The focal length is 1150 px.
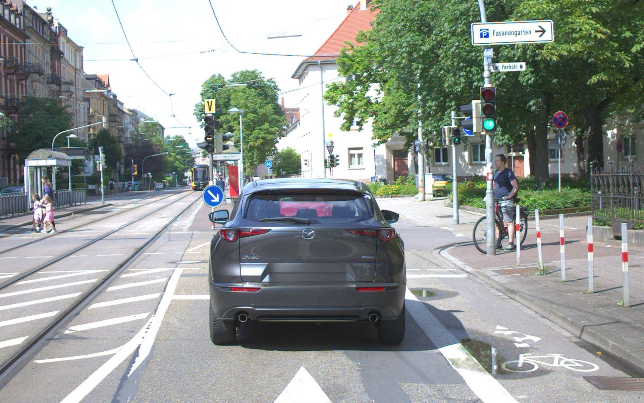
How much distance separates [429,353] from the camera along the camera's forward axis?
1026 cm

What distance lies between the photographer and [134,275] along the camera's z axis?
17.6 m

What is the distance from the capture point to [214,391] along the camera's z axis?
8416mm

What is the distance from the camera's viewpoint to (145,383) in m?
8.65

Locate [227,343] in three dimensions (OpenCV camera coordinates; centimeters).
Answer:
(-81, 127, 1008)

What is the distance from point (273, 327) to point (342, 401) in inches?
80.2

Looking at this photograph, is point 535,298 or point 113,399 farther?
point 535,298

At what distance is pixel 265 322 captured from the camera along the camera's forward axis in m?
9.64

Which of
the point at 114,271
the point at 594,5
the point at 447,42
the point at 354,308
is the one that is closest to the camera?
the point at 354,308

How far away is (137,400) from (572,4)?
26762 mm

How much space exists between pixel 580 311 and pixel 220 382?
5.33 metres

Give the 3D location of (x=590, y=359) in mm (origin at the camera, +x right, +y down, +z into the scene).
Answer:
(2338, 1387, 9918)

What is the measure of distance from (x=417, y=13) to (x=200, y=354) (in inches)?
1245

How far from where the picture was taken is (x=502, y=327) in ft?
39.2

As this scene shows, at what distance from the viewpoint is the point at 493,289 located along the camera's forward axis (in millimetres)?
15759

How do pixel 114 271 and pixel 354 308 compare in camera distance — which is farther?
pixel 114 271

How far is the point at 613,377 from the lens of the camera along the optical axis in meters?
9.03

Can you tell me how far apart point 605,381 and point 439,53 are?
32.6 metres

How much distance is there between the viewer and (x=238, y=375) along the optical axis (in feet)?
30.7

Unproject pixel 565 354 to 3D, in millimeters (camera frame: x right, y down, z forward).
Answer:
(2171, 1375, 10152)

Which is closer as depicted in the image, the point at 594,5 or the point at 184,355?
the point at 184,355

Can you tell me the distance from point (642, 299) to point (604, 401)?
5.30m

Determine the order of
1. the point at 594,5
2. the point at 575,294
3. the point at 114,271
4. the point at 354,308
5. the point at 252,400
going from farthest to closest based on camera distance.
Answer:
1. the point at 594,5
2. the point at 114,271
3. the point at 575,294
4. the point at 354,308
5. the point at 252,400
